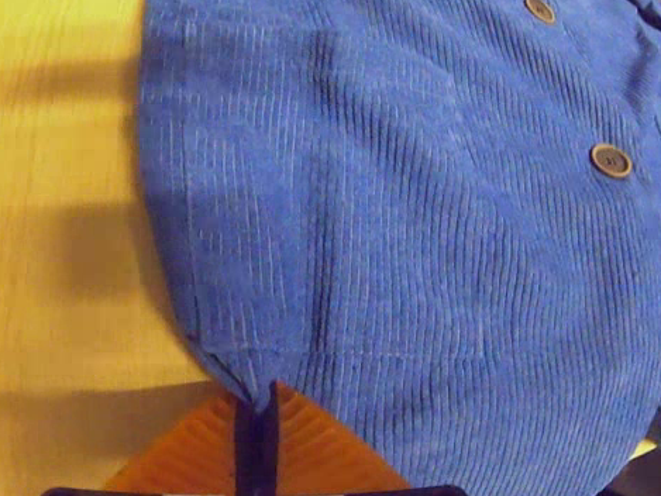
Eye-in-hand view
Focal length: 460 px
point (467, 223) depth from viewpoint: 0.156 m.
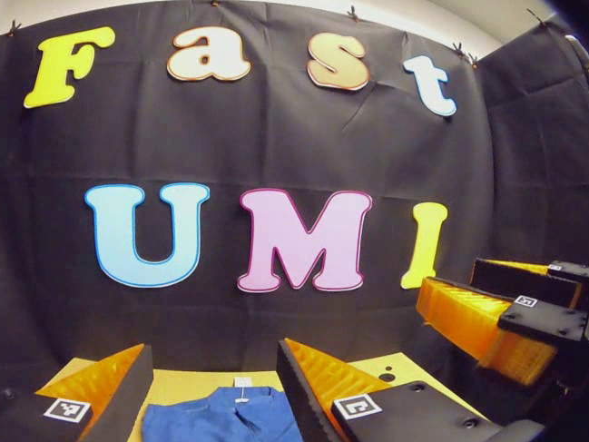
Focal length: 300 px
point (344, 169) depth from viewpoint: 0.809 m.
